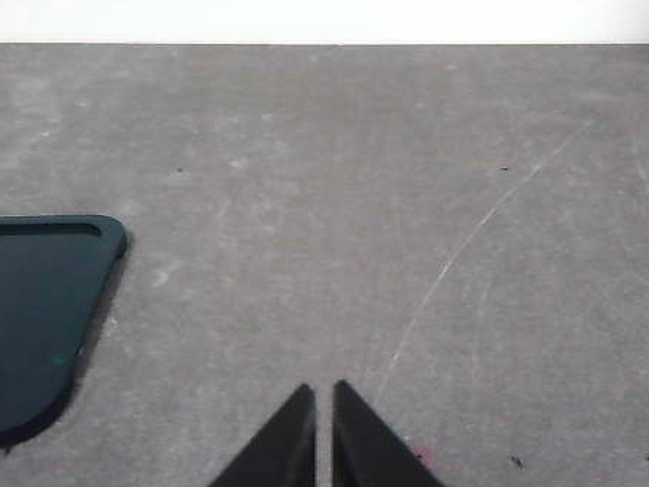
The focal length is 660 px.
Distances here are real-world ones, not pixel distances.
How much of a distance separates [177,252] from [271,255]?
0.052 metres

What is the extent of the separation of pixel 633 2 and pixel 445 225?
420mm

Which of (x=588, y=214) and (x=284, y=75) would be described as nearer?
(x=588, y=214)

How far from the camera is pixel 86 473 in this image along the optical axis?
0.244m

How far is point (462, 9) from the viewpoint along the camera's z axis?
2.154 feet

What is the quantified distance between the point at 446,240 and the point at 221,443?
0.183m

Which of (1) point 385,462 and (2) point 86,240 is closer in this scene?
(1) point 385,462

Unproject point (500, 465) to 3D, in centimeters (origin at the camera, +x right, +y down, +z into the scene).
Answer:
(6.6, 8.4, 24.9)

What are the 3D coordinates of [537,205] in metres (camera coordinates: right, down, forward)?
(0.133, -0.024, 0.414)

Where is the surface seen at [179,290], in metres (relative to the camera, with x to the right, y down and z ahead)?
(-0.075, 0.024, 0.337)

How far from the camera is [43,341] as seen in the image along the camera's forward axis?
0.981 feet

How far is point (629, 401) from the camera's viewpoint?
0.912ft

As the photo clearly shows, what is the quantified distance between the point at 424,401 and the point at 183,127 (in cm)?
31.3

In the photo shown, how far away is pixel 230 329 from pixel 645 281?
217mm

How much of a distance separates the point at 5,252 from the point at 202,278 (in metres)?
0.111

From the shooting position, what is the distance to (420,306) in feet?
1.076

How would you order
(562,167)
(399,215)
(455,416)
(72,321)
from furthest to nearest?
(562,167), (399,215), (72,321), (455,416)

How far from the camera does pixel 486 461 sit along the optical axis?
0.251 metres

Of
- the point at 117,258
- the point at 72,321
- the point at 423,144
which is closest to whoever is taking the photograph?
the point at 72,321

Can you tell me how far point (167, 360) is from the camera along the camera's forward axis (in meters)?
0.294

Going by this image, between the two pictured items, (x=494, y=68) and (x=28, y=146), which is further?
(x=494, y=68)

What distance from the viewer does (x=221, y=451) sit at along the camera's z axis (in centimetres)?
25.4

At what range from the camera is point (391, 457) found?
0.300ft
